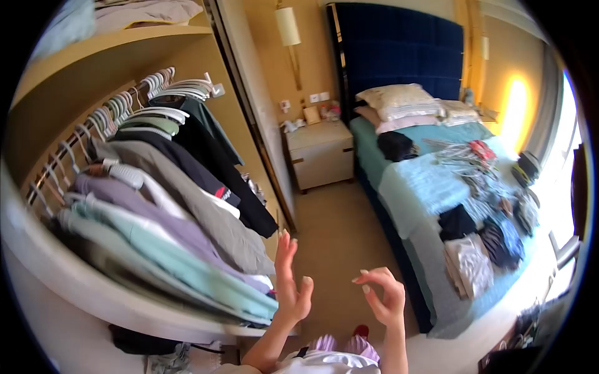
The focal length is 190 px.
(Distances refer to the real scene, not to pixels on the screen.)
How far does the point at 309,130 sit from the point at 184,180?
5.203 ft

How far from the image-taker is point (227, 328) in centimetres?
34.0

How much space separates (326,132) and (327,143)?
15.5 cm

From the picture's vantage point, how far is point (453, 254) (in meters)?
0.64

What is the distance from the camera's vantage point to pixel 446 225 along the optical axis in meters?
0.77

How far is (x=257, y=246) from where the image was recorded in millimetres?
607

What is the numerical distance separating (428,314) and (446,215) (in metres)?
0.61

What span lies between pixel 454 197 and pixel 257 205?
3.784 feet

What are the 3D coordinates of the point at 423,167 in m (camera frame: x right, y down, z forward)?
(0.908, -0.168, 1.100)

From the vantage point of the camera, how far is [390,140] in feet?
4.27

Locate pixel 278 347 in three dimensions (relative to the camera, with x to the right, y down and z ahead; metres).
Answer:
(-0.028, 0.323, 0.303)

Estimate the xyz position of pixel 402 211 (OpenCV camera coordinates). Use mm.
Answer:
(693, 123, 1067)

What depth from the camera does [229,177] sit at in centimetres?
73.2

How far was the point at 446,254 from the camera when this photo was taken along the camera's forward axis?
0.69 meters

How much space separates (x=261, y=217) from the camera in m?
0.86

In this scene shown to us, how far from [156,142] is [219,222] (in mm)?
235

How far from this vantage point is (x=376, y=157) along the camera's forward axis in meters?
1.33

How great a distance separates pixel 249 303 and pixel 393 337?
0.37 m
